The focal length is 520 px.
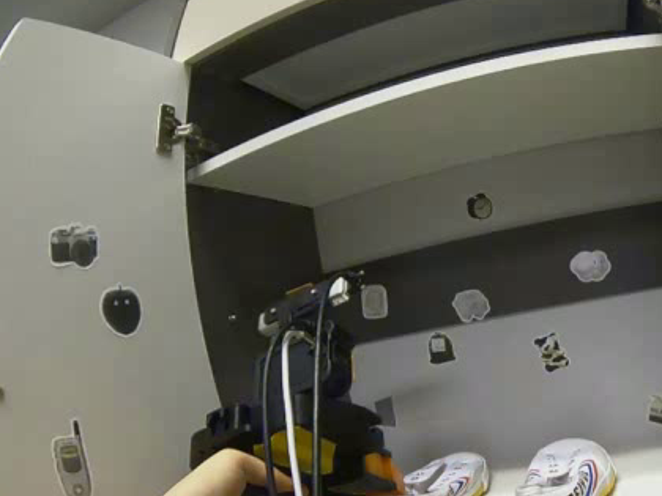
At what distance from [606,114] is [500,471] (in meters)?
0.514

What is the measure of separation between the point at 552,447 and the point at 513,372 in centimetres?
14.4

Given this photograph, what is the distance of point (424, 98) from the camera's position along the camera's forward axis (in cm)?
44.8

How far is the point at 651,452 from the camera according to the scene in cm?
43.7

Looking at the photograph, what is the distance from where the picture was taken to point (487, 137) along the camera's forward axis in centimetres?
56.4

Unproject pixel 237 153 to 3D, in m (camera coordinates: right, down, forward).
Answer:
(-0.105, -0.113, 0.519)

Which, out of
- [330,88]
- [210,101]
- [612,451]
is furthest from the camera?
[330,88]

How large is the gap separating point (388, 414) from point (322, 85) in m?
0.548

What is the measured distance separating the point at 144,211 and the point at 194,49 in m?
0.253

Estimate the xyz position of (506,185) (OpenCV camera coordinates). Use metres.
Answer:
(0.224, -0.099, 0.631)

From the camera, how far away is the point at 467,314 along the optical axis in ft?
2.069

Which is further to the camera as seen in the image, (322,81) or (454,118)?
(322,81)

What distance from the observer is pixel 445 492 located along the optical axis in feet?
1.325

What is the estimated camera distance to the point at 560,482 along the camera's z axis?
0.353 m

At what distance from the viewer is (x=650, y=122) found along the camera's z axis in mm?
510

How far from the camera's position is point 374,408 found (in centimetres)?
68.1

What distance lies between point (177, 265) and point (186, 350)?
0.092 metres

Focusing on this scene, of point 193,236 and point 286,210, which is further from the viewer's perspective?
point 286,210

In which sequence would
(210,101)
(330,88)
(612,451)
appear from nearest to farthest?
(612,451) → (210,101) → (330,88)

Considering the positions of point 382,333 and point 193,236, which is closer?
point 193,236

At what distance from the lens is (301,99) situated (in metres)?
0.757

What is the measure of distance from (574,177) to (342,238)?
1.102 feet

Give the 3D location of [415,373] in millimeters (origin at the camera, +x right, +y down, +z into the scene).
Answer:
(112, 194, 656)
